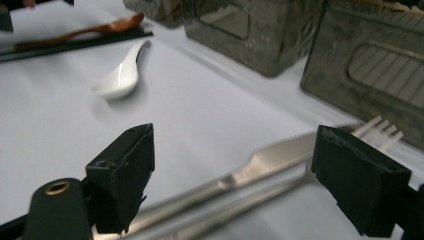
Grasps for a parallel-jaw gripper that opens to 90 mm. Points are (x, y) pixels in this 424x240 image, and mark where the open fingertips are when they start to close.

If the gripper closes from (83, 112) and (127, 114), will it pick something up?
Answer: No

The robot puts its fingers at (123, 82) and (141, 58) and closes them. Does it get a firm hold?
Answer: No

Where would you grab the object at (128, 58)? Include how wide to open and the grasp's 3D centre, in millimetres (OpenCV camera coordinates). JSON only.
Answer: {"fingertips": [[105, 74], [157, 77]], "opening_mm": 64, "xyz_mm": [-90, -49, 242]}

